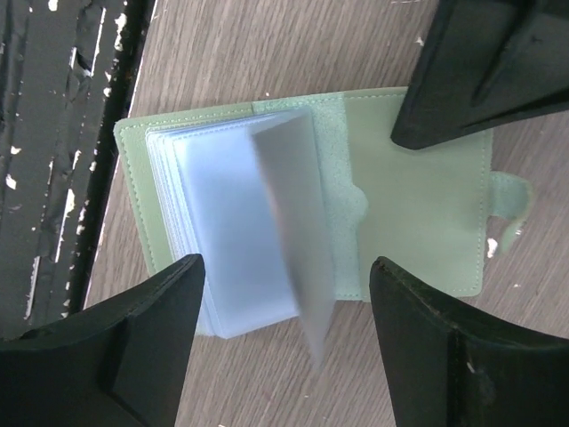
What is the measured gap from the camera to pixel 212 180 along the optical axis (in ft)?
0.529

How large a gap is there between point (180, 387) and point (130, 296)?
40mm

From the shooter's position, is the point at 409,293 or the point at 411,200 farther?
the point at 411,200

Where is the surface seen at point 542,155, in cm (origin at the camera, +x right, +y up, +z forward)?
(12.4, 2.8, 18.1)

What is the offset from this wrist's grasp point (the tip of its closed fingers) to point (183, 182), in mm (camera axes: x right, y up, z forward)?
(-42, 33, 14)

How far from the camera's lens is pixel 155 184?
18.5cm

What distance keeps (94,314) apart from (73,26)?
13.9 cm

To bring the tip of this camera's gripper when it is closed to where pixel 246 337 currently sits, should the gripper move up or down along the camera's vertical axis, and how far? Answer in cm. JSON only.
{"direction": "down", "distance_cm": 4.9}

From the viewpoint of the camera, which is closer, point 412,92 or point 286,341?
point 412,92

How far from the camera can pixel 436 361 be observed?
8.3 centimetres

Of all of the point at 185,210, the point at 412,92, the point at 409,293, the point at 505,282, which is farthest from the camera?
the point at 505,282

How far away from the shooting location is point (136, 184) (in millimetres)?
188

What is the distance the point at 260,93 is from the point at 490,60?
0.094 meters

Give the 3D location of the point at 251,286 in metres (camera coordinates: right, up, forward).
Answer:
(-0.015, -0.033, 0.177)

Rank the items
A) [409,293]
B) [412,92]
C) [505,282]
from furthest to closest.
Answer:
[505,282]
[412,92]
[409,293]

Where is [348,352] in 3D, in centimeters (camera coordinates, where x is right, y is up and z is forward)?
(3.6, -7.8, 21.3)

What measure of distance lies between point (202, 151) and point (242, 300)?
0.070 meters

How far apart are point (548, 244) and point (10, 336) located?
0.960 ft

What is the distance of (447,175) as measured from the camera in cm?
18.4

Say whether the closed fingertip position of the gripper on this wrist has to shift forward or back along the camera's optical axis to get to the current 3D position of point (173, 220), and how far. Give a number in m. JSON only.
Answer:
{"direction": "forward", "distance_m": 0.031}

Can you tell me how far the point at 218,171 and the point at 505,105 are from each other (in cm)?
10.9

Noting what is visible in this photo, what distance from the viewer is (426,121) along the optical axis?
0.149 metres

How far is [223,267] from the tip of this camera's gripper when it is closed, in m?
0.037

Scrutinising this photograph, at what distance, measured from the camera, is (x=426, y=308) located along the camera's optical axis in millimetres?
91

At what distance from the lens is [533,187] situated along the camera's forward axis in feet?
0.608

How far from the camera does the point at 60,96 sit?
176 mm
